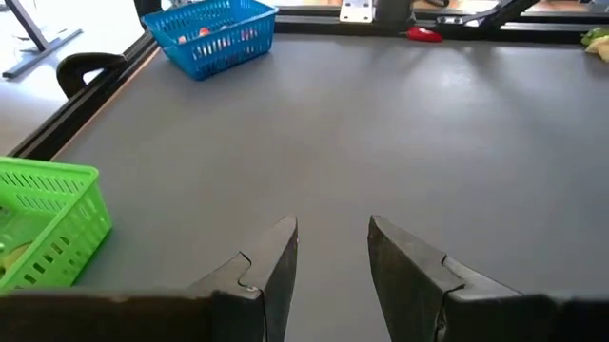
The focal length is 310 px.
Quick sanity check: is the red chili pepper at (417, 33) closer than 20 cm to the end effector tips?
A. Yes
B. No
B
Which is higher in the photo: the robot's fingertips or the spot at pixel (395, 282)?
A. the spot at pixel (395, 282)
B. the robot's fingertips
B
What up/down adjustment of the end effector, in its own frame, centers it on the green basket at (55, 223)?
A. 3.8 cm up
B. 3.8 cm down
B
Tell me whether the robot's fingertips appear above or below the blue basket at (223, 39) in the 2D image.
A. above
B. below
B
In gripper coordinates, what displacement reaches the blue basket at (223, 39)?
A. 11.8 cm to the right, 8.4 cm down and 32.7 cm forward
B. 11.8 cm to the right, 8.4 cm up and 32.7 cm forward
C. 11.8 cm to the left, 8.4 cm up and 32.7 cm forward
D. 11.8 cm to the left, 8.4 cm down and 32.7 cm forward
C
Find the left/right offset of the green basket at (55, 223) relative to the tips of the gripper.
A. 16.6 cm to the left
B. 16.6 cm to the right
A
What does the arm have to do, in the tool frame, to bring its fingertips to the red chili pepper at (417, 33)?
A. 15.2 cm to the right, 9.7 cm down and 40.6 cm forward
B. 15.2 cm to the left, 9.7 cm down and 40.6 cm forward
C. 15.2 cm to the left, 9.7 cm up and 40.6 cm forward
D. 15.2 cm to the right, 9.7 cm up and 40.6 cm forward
D
